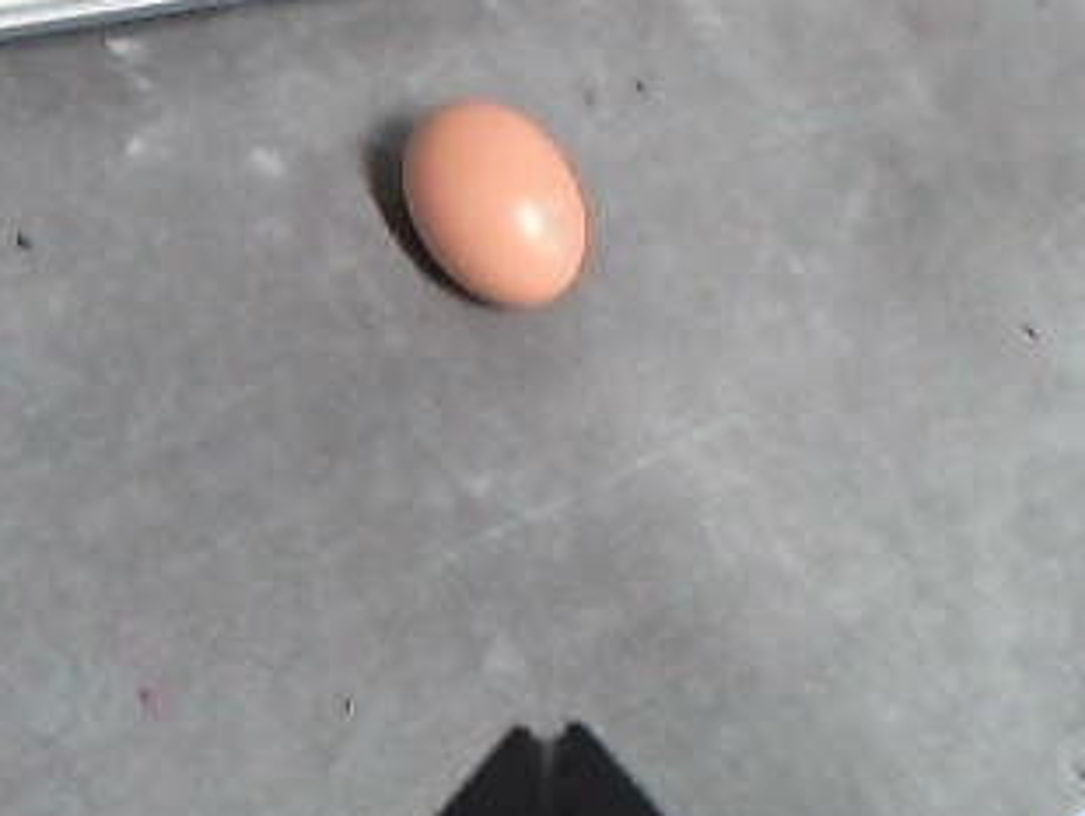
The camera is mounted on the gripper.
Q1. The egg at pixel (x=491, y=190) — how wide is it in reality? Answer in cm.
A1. 5.8

